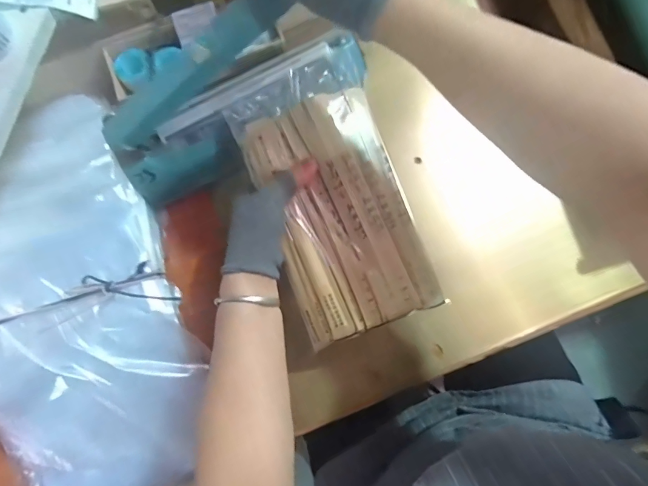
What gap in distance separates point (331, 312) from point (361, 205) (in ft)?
0.36

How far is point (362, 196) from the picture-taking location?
1.191ft

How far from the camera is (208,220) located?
48.9 cm

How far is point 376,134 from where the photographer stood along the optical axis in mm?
376

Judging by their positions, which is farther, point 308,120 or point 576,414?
point 576,414

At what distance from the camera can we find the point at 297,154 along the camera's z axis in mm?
371

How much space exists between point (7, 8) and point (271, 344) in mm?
431

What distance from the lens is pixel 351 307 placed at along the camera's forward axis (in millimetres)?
371

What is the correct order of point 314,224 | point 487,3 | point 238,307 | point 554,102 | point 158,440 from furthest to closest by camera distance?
point 487,3, point 158,440, point 314,224, point 238,307, point 554,102

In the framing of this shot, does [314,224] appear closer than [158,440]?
Yes

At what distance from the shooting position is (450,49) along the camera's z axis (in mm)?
241

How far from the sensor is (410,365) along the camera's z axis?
1.465 ft

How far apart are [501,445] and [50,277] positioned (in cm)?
46.0

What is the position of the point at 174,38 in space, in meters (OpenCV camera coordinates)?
(-0.178, -0.243, 0.441)

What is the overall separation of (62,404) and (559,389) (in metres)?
0.56

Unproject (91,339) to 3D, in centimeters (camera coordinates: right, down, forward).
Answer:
(-24.7, 10.2, 39.3)

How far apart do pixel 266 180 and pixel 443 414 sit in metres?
0.35

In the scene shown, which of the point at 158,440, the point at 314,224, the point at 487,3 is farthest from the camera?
the point at 487,3

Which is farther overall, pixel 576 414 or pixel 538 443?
pixel 576 414

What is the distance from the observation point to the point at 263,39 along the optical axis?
1.524 feet

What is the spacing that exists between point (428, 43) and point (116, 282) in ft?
1.24

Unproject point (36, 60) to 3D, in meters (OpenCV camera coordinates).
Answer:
(-0.302, -0.192, 0.390)

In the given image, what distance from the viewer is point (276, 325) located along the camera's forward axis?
1.150ft
